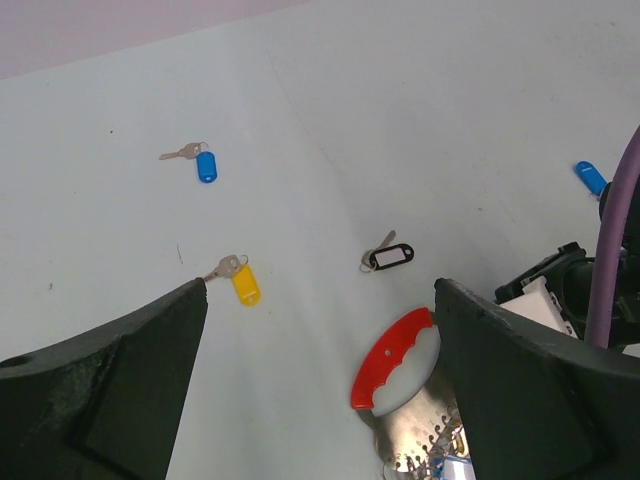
A robot computes the horizontal offset from the blue plastic tag at pixel (207, 172) to the blue key at pixel (587, 172) in image pixels, with x increasing rightward. Is that offset negative or positive?
positive
Tracing a straight line with your finger from the blue key at pixel (587, 172) toward the blue plastic tag at pixel (207, 172), do you move right or left?
left
